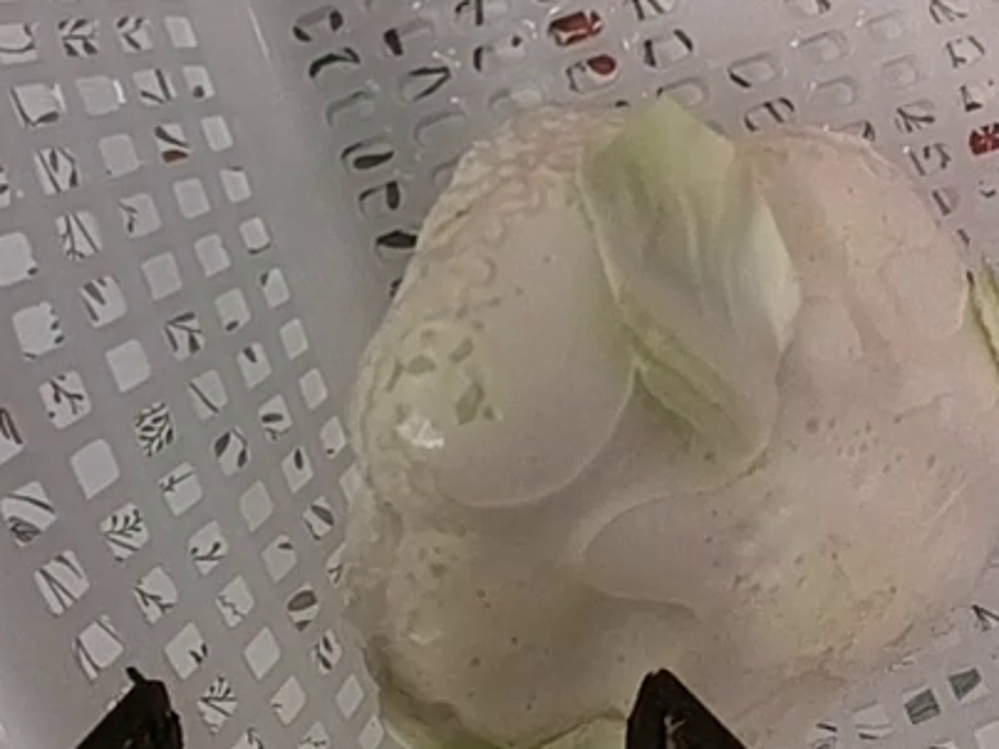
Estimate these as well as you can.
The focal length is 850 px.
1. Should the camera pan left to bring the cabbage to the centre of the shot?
no
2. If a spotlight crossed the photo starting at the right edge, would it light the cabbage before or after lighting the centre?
before
